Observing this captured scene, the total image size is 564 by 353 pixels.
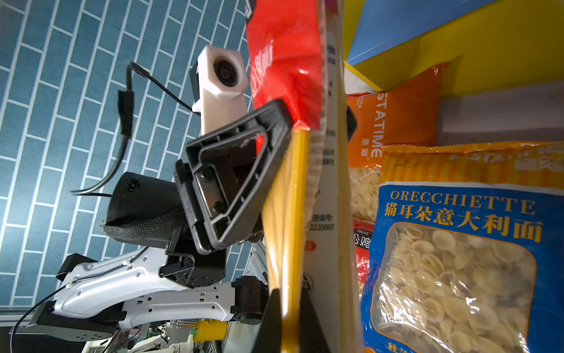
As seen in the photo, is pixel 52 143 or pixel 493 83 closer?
pixel 493 83

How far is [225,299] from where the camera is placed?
40.4cm

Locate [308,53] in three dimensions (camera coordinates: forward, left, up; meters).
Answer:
(0.078, -0.009, 0.048)

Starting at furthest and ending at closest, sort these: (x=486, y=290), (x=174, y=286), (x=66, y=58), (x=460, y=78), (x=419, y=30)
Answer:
1. (x=66, y=58)
2. (x=460, y=78)
3. (x=174, y=286)
4. (x=419, y=30)
5. (x=486, y=290)

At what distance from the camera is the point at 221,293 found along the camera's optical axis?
0.407 metres

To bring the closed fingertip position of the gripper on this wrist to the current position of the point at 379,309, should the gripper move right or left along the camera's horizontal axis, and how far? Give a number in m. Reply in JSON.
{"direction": "right", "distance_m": 0.035}

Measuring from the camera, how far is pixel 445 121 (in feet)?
0.945

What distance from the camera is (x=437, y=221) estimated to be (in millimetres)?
212

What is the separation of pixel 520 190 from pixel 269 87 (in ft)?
0.765

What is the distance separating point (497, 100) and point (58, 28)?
864 mm

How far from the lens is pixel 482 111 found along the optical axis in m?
0.254

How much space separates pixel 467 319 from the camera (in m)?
0.186

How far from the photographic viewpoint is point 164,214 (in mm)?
168

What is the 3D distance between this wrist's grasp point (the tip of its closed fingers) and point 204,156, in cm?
7.8

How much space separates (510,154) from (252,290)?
1.501ft

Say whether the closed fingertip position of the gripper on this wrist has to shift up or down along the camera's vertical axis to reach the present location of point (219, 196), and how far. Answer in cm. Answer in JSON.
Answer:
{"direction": "up", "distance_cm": 4.4}

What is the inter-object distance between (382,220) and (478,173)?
0.344ft

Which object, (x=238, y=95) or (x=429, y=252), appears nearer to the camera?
(x=238, y=95)

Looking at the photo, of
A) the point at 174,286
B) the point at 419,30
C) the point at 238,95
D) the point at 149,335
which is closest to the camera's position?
the point at 149,335

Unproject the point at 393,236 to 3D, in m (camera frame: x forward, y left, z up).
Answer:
(0.247, -0.133, -0.060)

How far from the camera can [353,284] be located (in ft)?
0.264

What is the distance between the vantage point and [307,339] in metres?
0.060

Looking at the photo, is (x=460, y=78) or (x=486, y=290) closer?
(x=486, y=290)

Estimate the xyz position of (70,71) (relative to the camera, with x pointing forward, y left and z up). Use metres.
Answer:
(0.490, 0.533, 0.259)

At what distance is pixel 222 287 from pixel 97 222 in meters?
0.443

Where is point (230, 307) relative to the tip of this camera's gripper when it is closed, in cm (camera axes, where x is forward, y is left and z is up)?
(30.6, 11.2, -18.1)

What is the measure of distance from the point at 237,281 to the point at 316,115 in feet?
1.480
